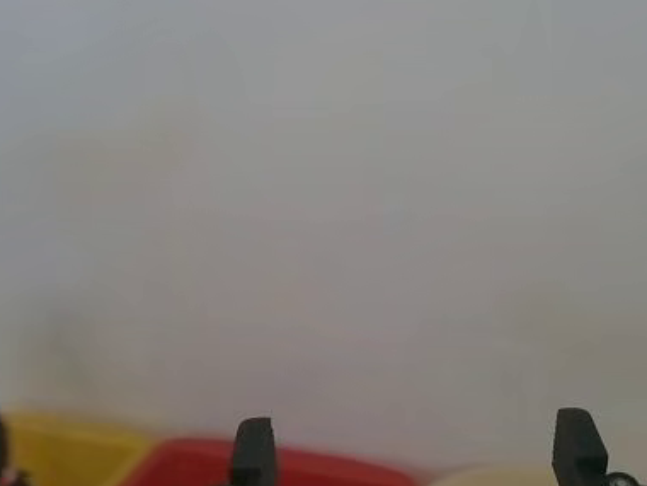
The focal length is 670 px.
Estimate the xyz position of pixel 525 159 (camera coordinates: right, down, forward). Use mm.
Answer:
(83, -34, 273)

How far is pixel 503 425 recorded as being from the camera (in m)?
0.340

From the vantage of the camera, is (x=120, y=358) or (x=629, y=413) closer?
(x=629, y=413)

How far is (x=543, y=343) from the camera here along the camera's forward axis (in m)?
0.308

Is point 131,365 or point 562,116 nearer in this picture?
point 562,116

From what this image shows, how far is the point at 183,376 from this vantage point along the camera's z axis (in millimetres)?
422

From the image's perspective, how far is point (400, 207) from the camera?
1.005 ft

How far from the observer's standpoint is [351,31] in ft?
0.914

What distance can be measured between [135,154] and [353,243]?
0.123 meters

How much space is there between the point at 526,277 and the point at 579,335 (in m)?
0.038

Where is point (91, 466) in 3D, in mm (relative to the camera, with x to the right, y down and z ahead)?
(-156, 150, 454)

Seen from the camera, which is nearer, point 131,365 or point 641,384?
point 641,384

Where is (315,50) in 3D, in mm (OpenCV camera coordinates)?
(-3, -81, 288)

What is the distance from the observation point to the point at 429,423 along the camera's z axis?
0.358 meters

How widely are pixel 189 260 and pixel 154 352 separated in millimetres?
81

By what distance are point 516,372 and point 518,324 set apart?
0.028 metres

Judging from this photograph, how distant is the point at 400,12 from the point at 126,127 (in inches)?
6.12

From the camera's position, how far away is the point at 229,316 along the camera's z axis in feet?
1.248

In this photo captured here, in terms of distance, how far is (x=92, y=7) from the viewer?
1.060 ft

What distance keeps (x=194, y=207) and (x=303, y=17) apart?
4.67 inches

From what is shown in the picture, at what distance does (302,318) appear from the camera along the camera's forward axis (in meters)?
0.358
